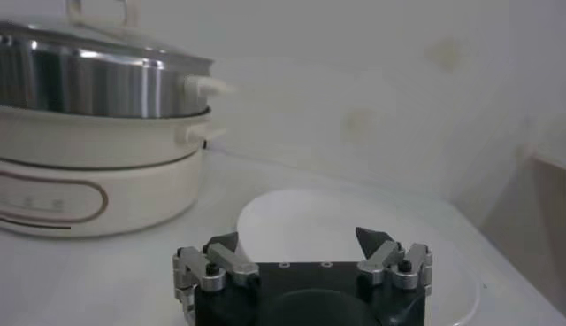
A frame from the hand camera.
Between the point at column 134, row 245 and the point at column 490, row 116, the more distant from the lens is the point at column 490, row 116.
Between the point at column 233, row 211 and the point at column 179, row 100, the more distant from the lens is the point at column 233, row 211.
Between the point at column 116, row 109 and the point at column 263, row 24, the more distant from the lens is the point at column 263, row 24.
